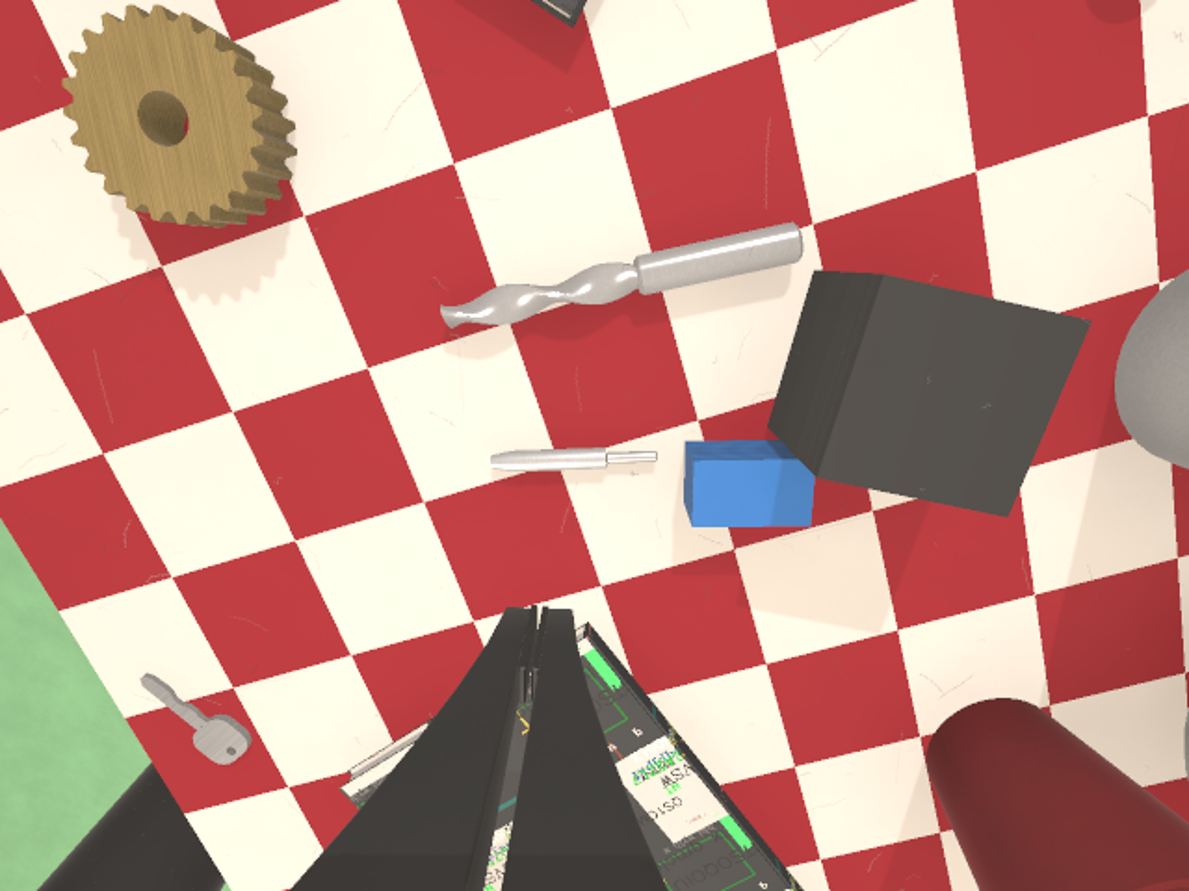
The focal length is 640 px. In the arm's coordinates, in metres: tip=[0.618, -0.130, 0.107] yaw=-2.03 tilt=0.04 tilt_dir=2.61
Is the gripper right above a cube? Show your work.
Cube: pixel (922, 388)
Where the gripper would land: (566, 468)
Gap right in the picture ≈ 0.094 m
Gap up in the picture ≈ 0.041 m
Picture right, in the arm's axes = (cos(yaw), sin(yaw)) = (cos(-2.03), sin(-2.03)) = (-0.443, -0.896)
Picture up, in the arm's axes = (-sin(yaw), cos(yaw)) = (0.896, -0.443)
Move = gap right * picture right + gap up * picture up = 0.094 * (-0.443, -0.896) + 0.041 * (0.896, -0.443) = (-0.005, -0.102) m
Target = tip + move = (0.618, -0.130) + (-0.005, -0.102) = (0.613, -0.232) m
Distance to move = sqrt((-0.005)^2 + (-0.102)^2) = 0.102 m
Lined up (within 0.02 m)? 0.102 >= 0.02, so no
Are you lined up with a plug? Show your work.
Plug: pixel (565, 459)
Where the gripper would land: (566, 468)
Gap right in the picture ≈ -0.001 m
Gap up in the picture ≈ 0.004 m
Picture right, in the arm's axes = (cos(yaw), sin(yaw)) = (cos(-2.03), sin(-2.03)) = (-0.443, -0.896)
Picture up, in the arm's axes = (-sin(yaw), cos(yaw)) = (0.896, -0.443)
Move = gap right * picture right + gap up * picture up = -0.001 * (-0.443, -0.896) + 0.004 * (0.896, -0.443) = (0.004, -0.001) m
Target = tip + move = (0.618, -0.130) + (0.004, -0.001) = (0.622, -0.131) m
Distance to move = sqrt(0.004^2 + (-0.001)^2) = 0.004 m
Lined up (within 0.02 m)? 0.004 < 0.02, so yes
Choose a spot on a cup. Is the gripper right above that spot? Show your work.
Cup: pixel (1048, 806)
Where the gripper would land: (566, 468)
Gap right in the picture ≈ 0.157 m
Gap up in the picture ≈ -0.092 m
Picture right, in the arm's axes = (cos(yaw), sin(yaw)) = (cos(-2.03), sin(-2.03)) = (-0.443, -0.896)
Picture up, in the arm's axes = (-sin(yaw), cos(yaw)) = (0.896, -0.443)
Move = gap right * picture right + gap up * picture up = 0.157 * (-0.443, -0.896) + (-0.092) * (0.896, -0.443) = (-0.152, -0.100) m
Target = tip + move = (0.618, -0.130) + (-0.152, -0.100) = (0.466, -0.230) m
Distance to move = sqrt((-0.152)^2 + (-0.100)^2) = 0.182 m
Lined up (within 0.02 m)? 0.182 >= 0.02, so no
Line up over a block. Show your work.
Block: pixel (745, 485)
Where the gripper would land: (566, 468)
Gap right in the picture ≈ 0.059 m
Gap up in the picture ≈ 0.002 m
Picture right, in the arm's axes = (cos(yaw), sin(yaw)) = (cos(-2.03), sin(-2.03)) = (-0.443, -0.896)
Picture up, in the arm's axes = (-sin(yaw), cos(yaw)) = (0.896, -0.443)
Move = gap right * picture right + gap up * picture up = 0.059 * (-0.443, -0.896) + 0.002 * (0.896, -0.443) = (-0.024, -0.054) m
Target = tip + move = (0.618, -0.130) + (-0.024, -0.054) = (0.594, -0.184) m
Distance to move = sqrt((-0.024)^2 + (-0.054)^2) = 0.059 m
Already lined up (within 0.02 m)? 0.059 >= 0.02, so no
